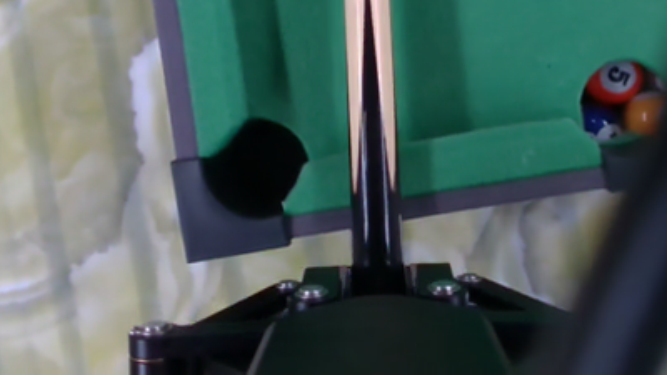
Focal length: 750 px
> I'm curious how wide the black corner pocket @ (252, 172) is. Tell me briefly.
3.9 cm
